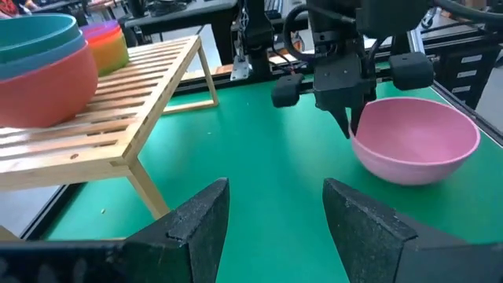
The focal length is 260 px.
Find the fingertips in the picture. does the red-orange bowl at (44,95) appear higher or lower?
higher
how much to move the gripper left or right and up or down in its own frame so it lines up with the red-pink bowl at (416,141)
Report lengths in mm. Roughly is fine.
236 millimeters to the right; 71 millimeters down
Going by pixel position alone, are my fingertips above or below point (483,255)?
above
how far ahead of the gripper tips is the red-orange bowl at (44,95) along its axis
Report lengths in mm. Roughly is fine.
about 171 millimeters
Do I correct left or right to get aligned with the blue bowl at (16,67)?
left
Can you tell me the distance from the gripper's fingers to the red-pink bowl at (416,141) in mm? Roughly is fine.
about 363 millimeters
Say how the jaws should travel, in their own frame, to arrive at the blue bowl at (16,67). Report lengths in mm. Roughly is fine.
236 millimeters to the left; 41 millimeters up; 153 millimeters forward
